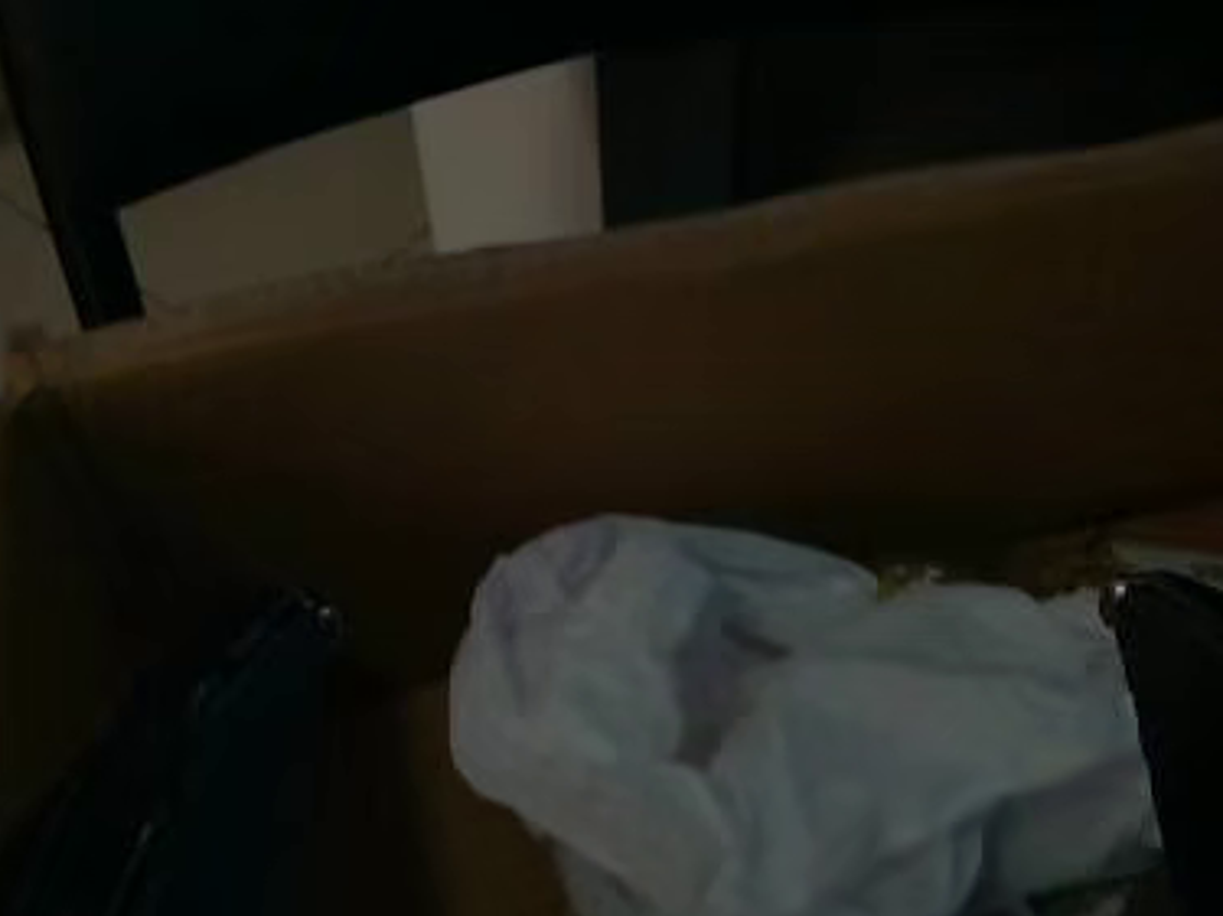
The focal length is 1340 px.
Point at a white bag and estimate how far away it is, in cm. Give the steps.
Position in the image: (781, 764)
Edge pixels: (473, 613), (964, 904)
Apparent size = sqrt((964 - 473)**2 + (904 - 613)**2) = 571 px
Physical size ~ 14.7 cm
Depth = focal length * physical size / apparent size = 1340 * 14.7 / 571 = 34.5 cm
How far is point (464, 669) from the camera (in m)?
0.35
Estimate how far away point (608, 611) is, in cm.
35.2
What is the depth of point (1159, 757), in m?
0.10
